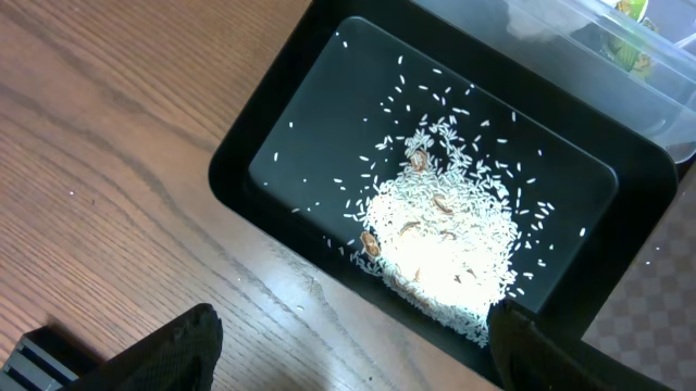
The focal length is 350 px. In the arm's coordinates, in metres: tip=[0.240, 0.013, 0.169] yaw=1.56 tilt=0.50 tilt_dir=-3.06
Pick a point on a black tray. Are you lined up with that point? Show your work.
Black tray: at (610, 183)
Going straight down, the gripper lands at: (359, 249)
Error right in the image ~ 0.188 m
Error up in the image ~ 0.054 m
Image right, in the arm's axes = (cos(yaw), sin(yaw)) = (cos(1.56), sin(1.56)) = (0.011, 1.000)
Image up, in the arm's axes = (-sin(yaw), cos(yaw)) = (-1.000, 0.011)
Move = error right * image right + error up * image up = 0.188 * (0.011, 1.000) + 0.054 * (-1.000, 0.011) = (-0.052, 0.189) m
Goal = tip + move = (0.240, 0.013) + (-0.052, 0.189) = (0.188, 0.202) m
Distance to move = sqrt((-0.052)**2 + 0.189**2) = 0.196 m
Lined up (within 0.02 m)? 0.196 >= 0.02, so no
